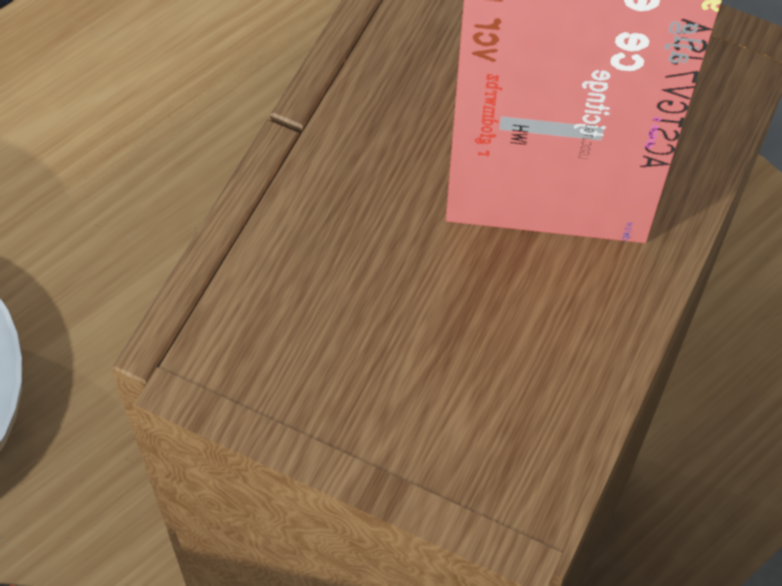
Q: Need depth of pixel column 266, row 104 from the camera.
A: 1.146m
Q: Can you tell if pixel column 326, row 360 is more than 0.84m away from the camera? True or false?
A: false
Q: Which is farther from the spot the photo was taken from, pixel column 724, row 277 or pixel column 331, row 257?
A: pixel column 724, row 277
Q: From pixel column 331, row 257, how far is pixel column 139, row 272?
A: 0.532m
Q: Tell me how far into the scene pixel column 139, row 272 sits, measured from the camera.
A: 1.081m
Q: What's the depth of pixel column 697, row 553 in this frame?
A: 0.993m
